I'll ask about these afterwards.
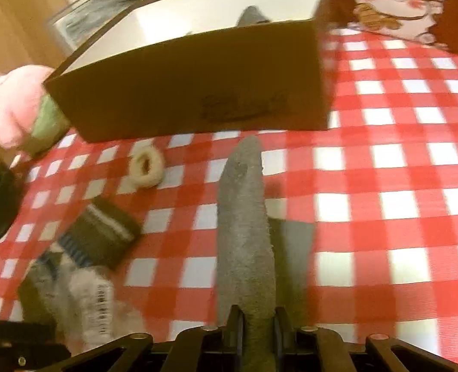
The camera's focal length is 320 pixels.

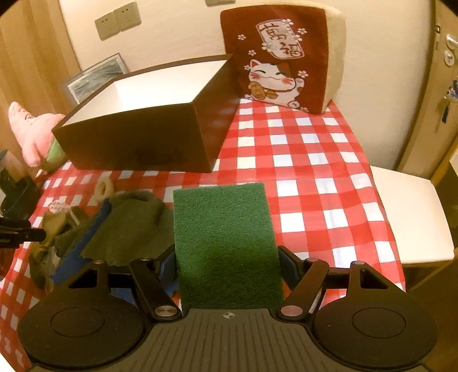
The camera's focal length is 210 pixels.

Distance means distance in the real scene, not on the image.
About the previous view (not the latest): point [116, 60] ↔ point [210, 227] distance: 19.5 cm
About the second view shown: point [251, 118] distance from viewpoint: 40.0 cm
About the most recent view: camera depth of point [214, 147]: 32.1 cm
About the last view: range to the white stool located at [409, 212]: 54.7 cm
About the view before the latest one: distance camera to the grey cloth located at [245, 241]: 13.9 cm
